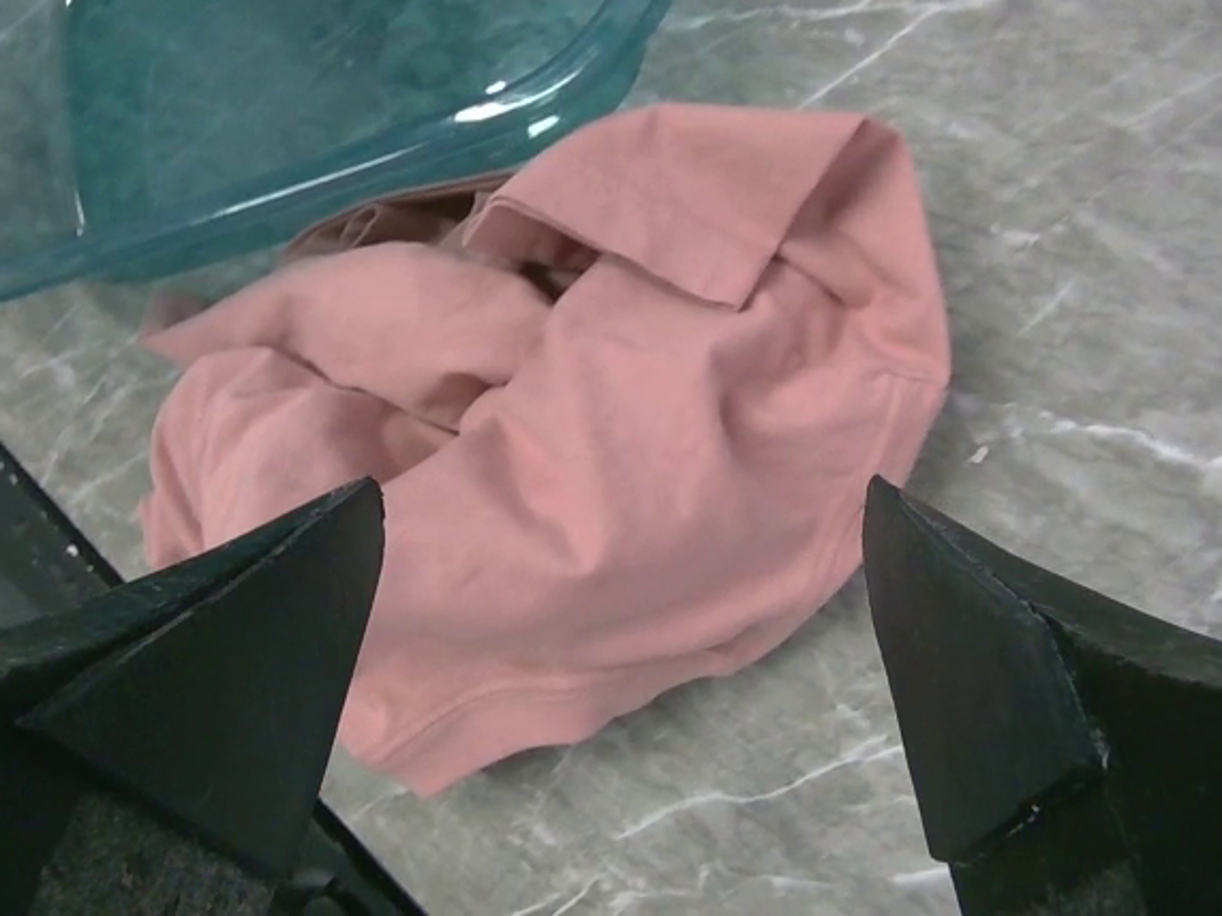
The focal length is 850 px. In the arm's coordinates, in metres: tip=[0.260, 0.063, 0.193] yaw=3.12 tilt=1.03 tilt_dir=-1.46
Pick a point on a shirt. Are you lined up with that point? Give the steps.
Shirt: pixel (632, 446)
Spot straight below the gripper: (715, 510)
Gap right in the picture ≈ -0.024 m
Gap up in the picture ≈ 0.019 m
Picture right, in the arm's axes = (cos(yaw), sin(yaw)) = (cos(3.12), sin(3.12)) = (-1.000, 0.022)
Picture up, in the arm's axes = (-sin(yaw), cos(yaw)) = (-0.022, -1.000)
Move = gap right × picture right + gap up × picture up = -0.024 × (-1.000, 0.022) + 0.019 × (-0.022, -1.000) = (0.024, -0.020) m
Goal = tip + move = (0.260, 0.063) + (0.024, -0.020) = (0.284, 0.043) m
Distance to move = √(0.024² + (-0.020)²) = 0.031 m
Lined up (within 0.02 m)? 0.031 ≥ 0.02, so no
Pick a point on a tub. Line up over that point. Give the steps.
Tub: pixel (354, 39)
Spot straight below the gripper: (715, 510)
Gap right in the picture ≈ -0.181 m
Gap up in the picture ≈ 0.221 m
Picture right, in the arm's axes = (cos(yaw), sin(yaw)) = (cos(3.12), sin(3.12)) = (-1.000, 0.022)
Picture up, in the arm's axes = (-sin(yaw), cos(yaw)) = (-0.022, -1.000)
Move = gap right × picture right + gap up × picture up = -0.181 × (-1.000, 0.022) + 0.221 × (-0.022, -1.000) = (0.176, -0.225) m
Goal = tip + move = (0.260, 0.063) + (0.176, -0.225) = (0.436, -0.162) m
Distance to move = √(0.176² + (-0.225)²) = 0.286 m
Lined up before moving (within 0.02 m)? 0.286 ≥ 0.02, so no
